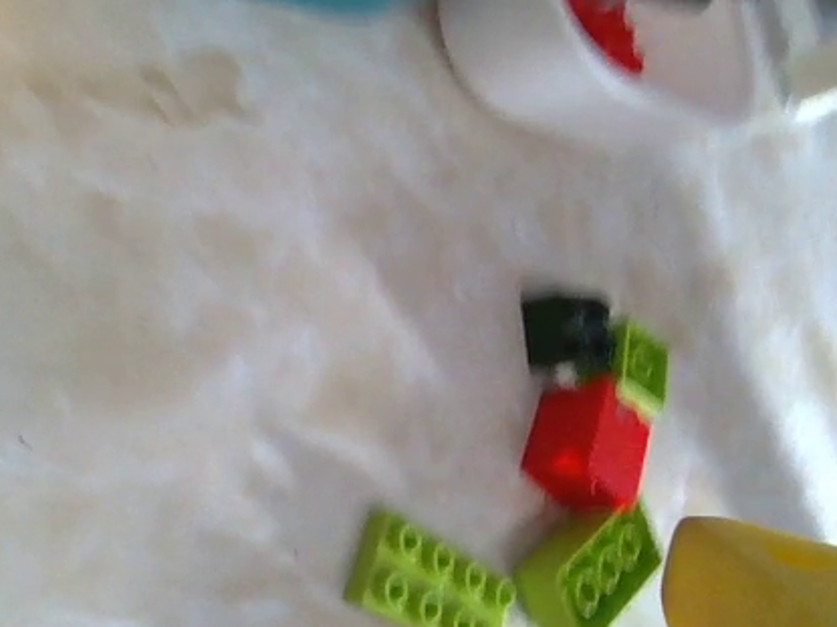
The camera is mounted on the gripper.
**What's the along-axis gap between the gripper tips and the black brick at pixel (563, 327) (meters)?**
0.210

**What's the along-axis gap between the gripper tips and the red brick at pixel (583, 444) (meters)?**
0.171

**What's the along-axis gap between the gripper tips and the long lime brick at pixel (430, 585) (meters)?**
0.120

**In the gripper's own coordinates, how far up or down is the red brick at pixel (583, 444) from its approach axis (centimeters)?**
12.0 down

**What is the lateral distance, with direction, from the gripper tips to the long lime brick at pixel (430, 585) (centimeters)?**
3.8 right

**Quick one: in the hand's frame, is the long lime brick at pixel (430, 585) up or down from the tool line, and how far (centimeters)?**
13.8 down

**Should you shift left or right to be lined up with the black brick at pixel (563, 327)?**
right

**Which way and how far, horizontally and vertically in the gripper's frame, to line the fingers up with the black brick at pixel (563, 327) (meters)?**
0.100 right; 0.092 down

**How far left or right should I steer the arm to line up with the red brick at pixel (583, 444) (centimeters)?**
10.1 right

